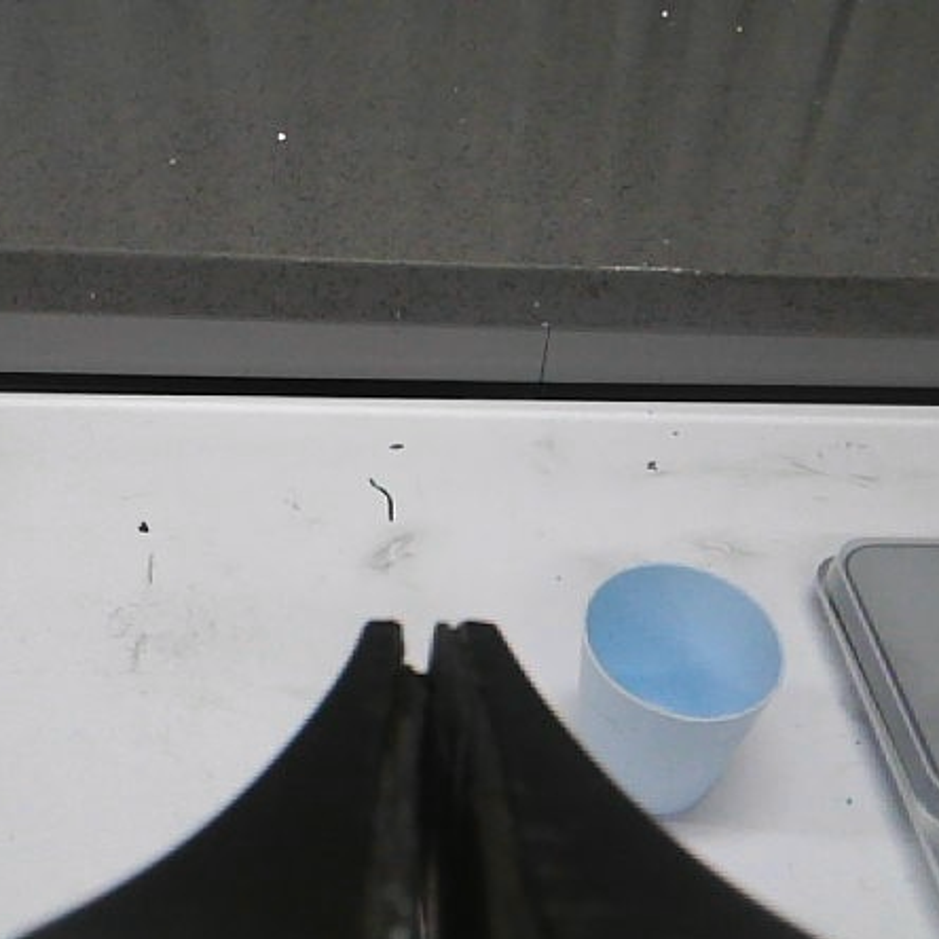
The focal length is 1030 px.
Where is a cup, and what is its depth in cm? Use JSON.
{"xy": [682, 656], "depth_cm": 44.3}
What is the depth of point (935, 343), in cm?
62.0
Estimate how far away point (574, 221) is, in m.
0.607
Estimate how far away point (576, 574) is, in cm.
52.5
